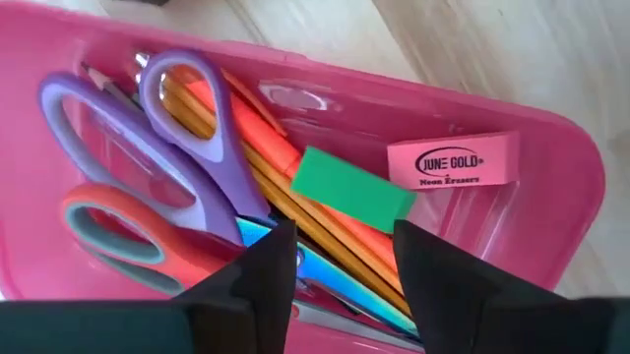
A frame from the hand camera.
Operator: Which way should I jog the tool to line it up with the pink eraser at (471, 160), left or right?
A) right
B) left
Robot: A
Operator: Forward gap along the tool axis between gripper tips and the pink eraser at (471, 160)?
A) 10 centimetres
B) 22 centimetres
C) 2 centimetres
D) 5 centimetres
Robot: C
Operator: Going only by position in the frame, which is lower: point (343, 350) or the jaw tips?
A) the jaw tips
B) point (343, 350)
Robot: B
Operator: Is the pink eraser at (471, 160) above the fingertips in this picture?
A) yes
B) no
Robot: A
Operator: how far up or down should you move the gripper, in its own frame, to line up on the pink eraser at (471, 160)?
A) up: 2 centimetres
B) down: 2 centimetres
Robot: A
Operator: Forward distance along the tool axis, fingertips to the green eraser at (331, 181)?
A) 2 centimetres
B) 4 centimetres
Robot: A
